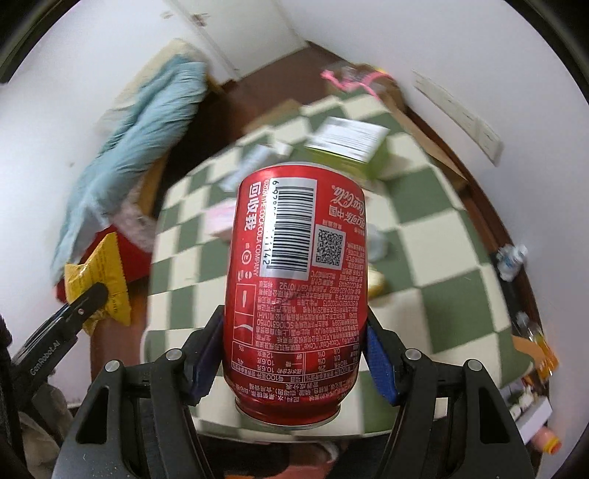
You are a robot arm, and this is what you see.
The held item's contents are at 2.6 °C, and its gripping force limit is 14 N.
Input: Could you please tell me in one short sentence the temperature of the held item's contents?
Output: The contents are at 2.6 °C.
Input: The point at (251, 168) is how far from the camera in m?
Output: Its depth is about 0.356m.
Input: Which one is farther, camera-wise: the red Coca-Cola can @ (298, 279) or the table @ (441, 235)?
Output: The table is farther.
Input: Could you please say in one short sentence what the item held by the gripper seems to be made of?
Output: It seems to be made of thin metal, probably aluminium.
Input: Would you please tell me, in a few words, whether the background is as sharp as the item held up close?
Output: No, the background is blurrier.
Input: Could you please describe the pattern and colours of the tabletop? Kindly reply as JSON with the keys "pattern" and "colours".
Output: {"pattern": "checkered", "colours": ["green", "cream"]}
